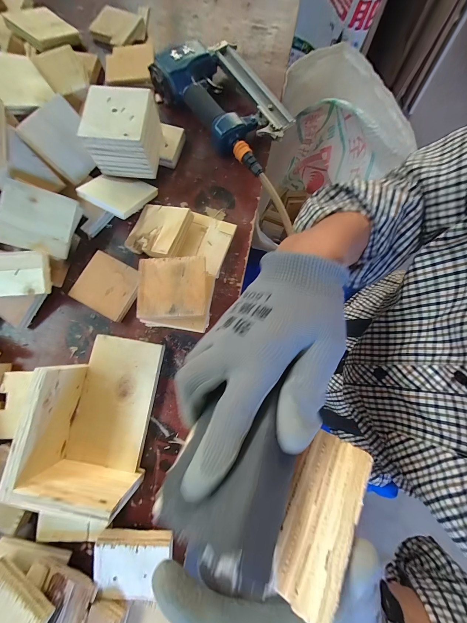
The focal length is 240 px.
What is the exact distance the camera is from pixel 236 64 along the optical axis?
427mm

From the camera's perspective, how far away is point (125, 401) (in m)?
0.349

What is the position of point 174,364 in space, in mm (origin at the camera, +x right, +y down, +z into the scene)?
(-91, 82, 374)

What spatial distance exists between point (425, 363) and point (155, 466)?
14.37 inches

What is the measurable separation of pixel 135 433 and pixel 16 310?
0.836 feet

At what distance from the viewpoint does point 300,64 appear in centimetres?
48.3

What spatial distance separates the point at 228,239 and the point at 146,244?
12.7cm

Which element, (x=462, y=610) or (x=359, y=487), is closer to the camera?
(x=359, y=487)

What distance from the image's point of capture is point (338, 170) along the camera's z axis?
1.849ft

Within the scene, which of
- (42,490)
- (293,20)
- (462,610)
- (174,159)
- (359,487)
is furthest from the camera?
(293,20)

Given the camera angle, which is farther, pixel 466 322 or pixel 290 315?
pixel 466 322

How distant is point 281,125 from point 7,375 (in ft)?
1.920

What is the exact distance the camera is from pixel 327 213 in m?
0.241

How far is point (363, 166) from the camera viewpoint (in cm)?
50.3

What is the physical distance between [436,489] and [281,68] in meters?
0.671

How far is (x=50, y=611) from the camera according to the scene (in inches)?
11.05

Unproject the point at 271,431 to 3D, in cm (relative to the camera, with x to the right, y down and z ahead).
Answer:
(2.3, 7.1, 14.2)

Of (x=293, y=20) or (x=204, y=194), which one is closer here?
(x=204, y=194)

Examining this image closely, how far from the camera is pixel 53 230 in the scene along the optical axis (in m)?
0.363

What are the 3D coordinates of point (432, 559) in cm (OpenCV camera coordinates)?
(21.0, 26.2, 25.6)

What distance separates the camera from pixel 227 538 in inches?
4.46

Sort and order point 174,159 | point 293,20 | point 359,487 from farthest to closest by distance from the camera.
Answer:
point 293,20 > point 174,159 > point 359,487

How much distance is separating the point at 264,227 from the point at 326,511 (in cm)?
95.5
